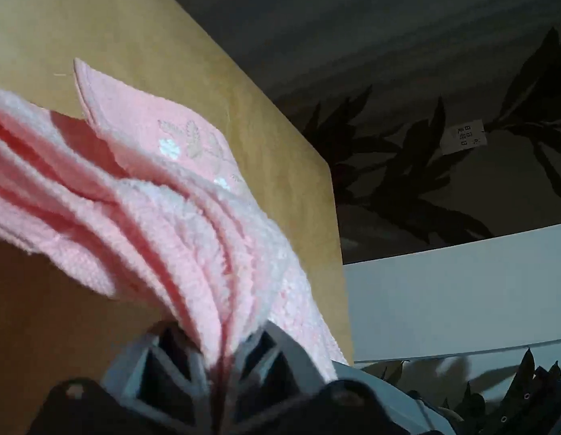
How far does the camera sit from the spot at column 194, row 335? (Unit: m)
Roughly 0.104 metres from the viewpoint.
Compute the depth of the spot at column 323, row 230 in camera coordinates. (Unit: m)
0.617 metres from the camera.
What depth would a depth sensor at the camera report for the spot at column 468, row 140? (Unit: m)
Approximately 1.132 metres.
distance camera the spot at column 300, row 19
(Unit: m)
1.015 metres, roughly.
